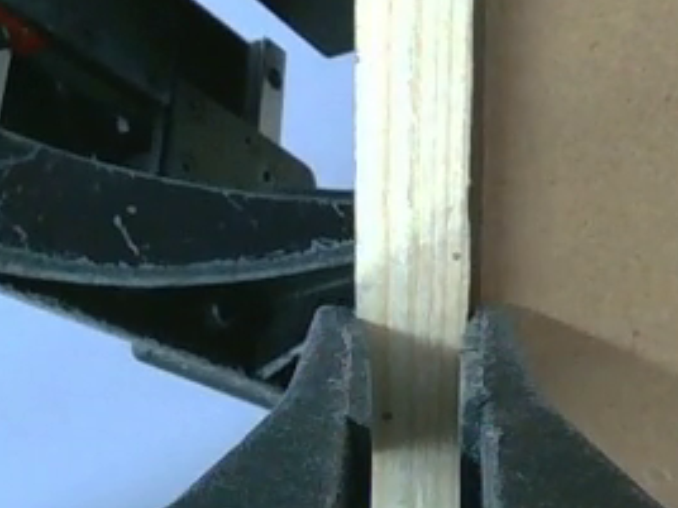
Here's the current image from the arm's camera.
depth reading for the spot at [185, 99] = 235 millimeters
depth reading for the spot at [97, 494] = 643 millimeters
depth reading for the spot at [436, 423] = 101 millimeters
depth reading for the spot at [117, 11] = 219 millimeters
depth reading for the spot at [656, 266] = 158 millimeters
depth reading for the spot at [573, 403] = 164 millimeters
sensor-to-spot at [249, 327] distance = 222 millimeters
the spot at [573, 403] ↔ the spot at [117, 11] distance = 119 millimeters
